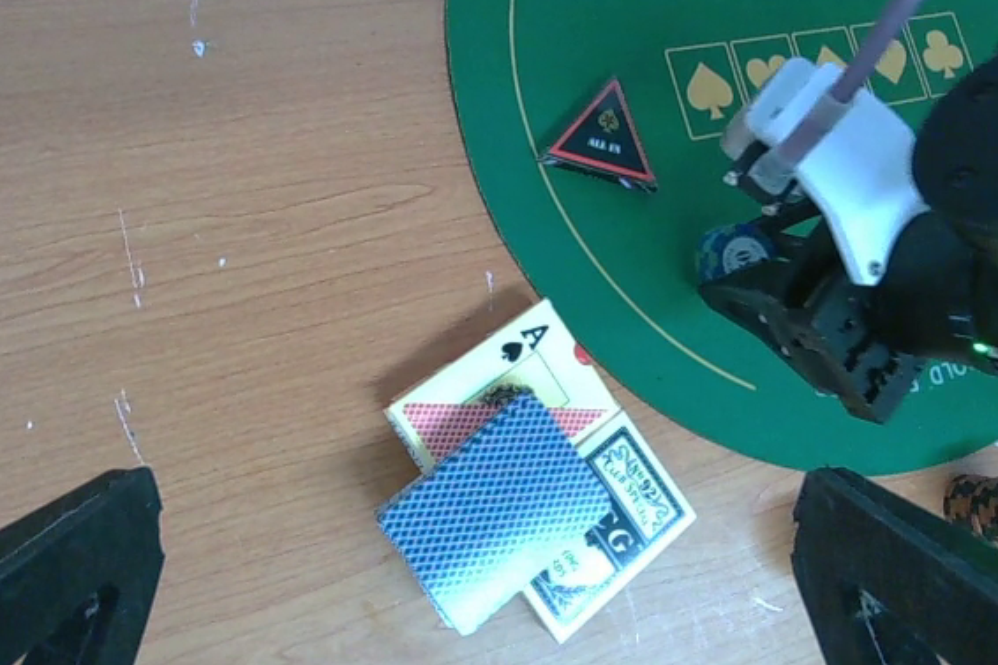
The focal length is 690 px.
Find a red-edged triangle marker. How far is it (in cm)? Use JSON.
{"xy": [598, 145], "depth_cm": 36.4}
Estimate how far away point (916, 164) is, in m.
0.185
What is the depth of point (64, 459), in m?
0.290
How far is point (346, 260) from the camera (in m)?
0.333
